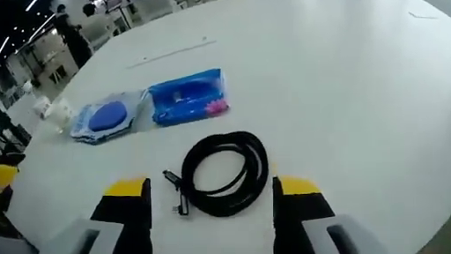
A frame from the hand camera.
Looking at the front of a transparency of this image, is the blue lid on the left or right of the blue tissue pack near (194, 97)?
left
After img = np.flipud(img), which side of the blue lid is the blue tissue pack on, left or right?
right
